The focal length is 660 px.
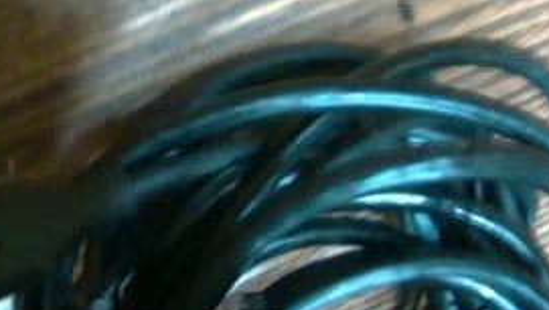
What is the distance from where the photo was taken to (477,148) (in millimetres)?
113

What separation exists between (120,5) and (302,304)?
5.6 cm

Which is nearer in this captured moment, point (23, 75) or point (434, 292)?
point (23, 75)

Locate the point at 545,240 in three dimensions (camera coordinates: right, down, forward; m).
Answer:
(0.060, 0.019, 0.162)

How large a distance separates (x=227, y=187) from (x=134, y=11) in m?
0.032

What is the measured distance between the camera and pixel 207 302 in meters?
0.100

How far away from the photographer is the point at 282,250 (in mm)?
112

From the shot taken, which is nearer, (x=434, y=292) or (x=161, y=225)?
(x=161, y=225)

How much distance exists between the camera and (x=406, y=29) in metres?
0.124

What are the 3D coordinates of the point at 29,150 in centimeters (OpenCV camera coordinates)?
(-3.9, -0.1, 10.1)

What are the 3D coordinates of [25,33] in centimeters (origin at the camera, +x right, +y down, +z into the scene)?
(-3.8, -1.8, 9.4)

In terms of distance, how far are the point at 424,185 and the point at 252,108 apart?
3.1cm

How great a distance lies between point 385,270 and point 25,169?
61 millimetres

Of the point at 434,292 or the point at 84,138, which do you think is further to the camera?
the point at 434,292

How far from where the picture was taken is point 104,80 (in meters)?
0.103

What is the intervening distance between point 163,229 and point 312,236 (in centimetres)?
2.5

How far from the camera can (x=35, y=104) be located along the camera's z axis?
0.099 m

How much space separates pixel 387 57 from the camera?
0.400 feet

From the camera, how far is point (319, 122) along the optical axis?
110 mm

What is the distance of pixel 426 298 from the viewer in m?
0.140
